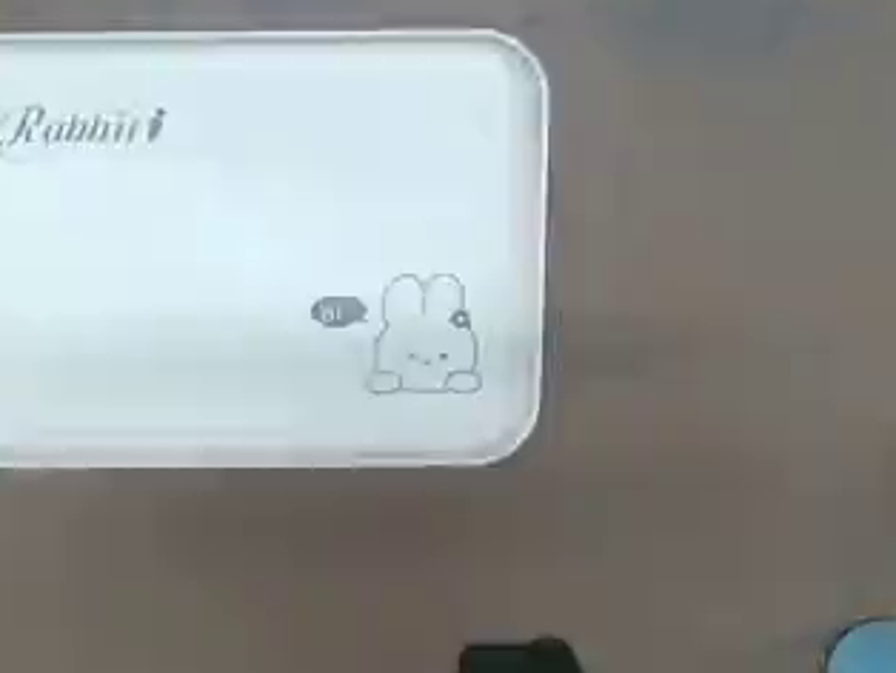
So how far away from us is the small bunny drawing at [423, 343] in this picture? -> Roughly 57.4 cm
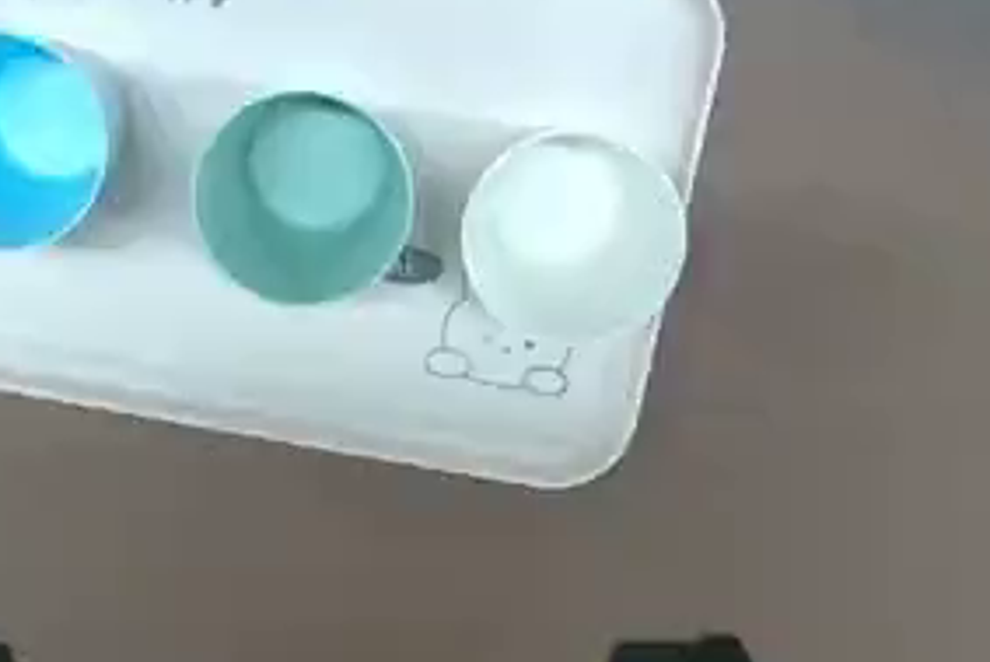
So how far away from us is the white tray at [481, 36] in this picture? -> Roughly 53.1 cm
